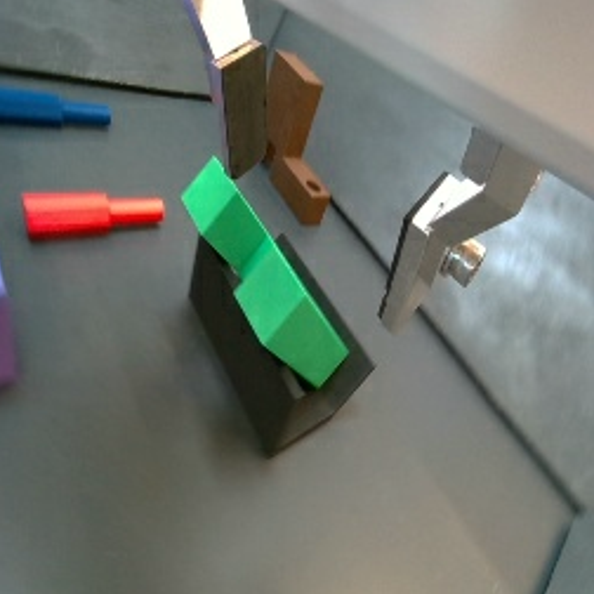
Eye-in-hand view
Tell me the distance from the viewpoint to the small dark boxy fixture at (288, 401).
It's about 21.1 cm away.

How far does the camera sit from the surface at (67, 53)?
About 40.1 cm.

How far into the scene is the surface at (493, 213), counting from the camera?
The surface at (493, 213) sits about 9.2 cm away.

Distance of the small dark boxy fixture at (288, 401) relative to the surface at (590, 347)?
31.1 cm or so.

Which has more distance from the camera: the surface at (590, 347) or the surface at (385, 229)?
The farther one is the surface at (385, 229).

